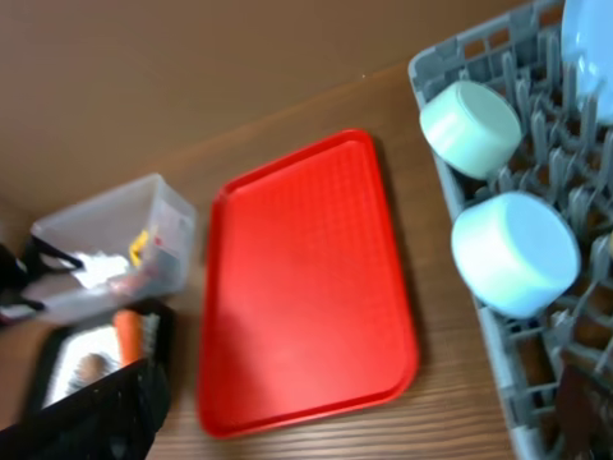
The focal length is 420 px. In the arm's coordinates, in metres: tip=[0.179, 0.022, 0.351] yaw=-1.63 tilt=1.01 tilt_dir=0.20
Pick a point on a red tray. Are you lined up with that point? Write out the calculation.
Red tray: pixel (309, 343)
Spot straight below the gripper: (499, 449)
Offset right in the image ~ -0.212 m
Offset up in the image ~ 0.120 m
Image right, in the arm's axes = (cos(yaw), sin(yaw)) = (cos(-1.63), sin(-1.63)) = (-0.059, -0.998)
Image up, in the arm's axes = (-sin(yaw), cos(yaw)) = (0.998, -0.059)
Move = offset right * image right + offset up * image up = -0.212 * (-0.059, -0.998) + 0.120 * (0.998, -0.059) = (0.132, 0.204) m
Goal = tip + move = (0.179, 0.022) + (0.132, 0.204) = (0.311, 0.226) m
Length of the move = sqrt(0.132**2 + 0.204**2) = 0.243 m
Lined up (within 0.02 m)? 0.243 >= 0.02, so no
